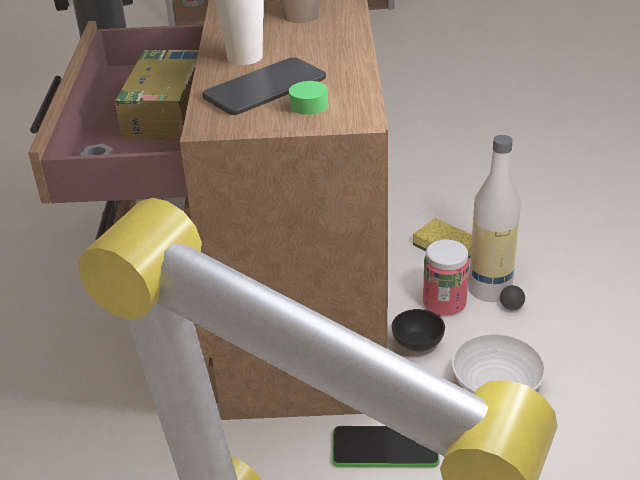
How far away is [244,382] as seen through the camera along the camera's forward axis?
135.8 cm

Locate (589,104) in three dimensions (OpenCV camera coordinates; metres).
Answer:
(0.628, -0.316, 2.156)

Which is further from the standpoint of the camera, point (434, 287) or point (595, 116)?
point (595, 116)

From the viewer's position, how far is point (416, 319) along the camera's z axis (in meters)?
1.542

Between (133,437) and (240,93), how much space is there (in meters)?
0.548

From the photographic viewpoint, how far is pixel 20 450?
4.498 ft

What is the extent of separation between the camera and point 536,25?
99.59 inches

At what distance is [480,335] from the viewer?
1.469m

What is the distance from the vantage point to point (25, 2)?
2824mm

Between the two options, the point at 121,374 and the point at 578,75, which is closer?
the point at 121,374

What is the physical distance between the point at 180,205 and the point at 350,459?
1.631 ft

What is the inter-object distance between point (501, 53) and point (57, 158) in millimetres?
1522

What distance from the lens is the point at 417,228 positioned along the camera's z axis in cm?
178.5

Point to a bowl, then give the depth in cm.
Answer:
(418, 329), 154.1 cm

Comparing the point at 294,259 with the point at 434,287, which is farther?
the point at 434,287

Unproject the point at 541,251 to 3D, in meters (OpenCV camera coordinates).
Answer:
(0.409, 0.021, 1.710)

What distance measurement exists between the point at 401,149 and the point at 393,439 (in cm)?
84.0

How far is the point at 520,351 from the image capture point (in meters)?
1.460

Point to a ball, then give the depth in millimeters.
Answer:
(512, 297), 1552 millimeters
